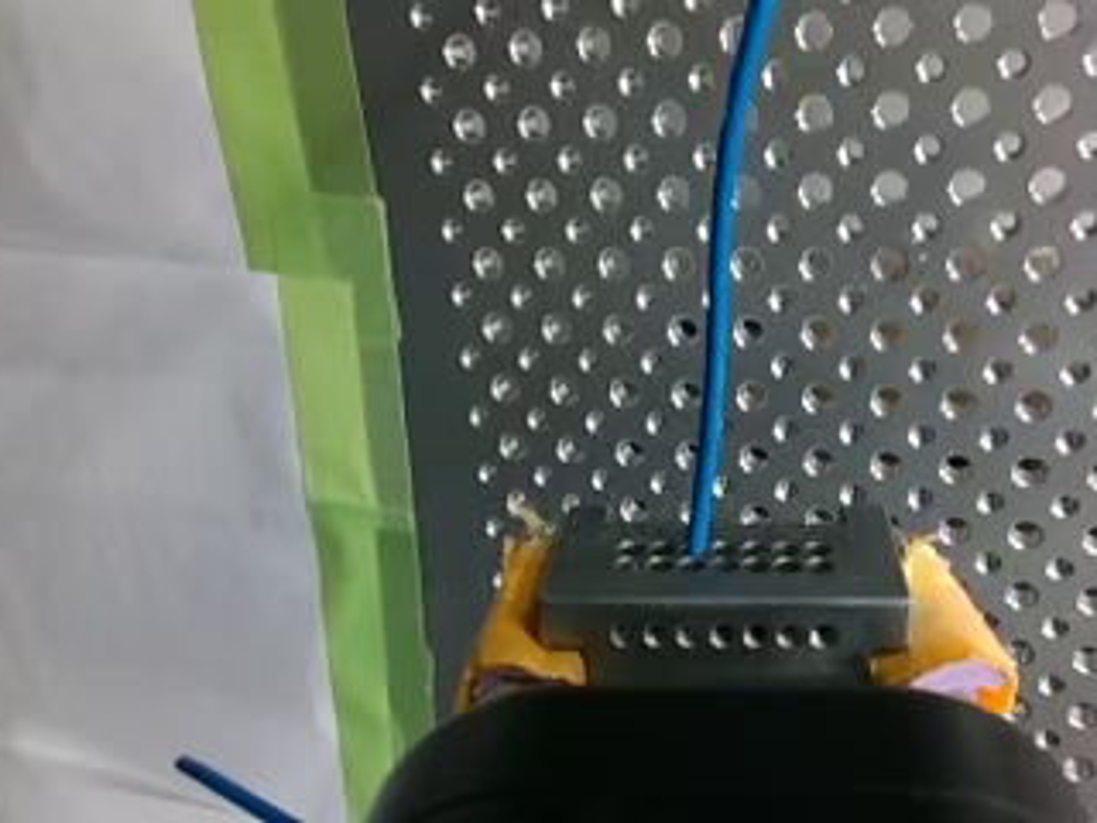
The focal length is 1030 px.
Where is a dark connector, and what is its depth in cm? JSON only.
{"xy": [725, 577], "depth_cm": 11.8}
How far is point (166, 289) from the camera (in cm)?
34.6
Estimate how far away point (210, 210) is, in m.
0.329
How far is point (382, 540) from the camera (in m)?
0.359
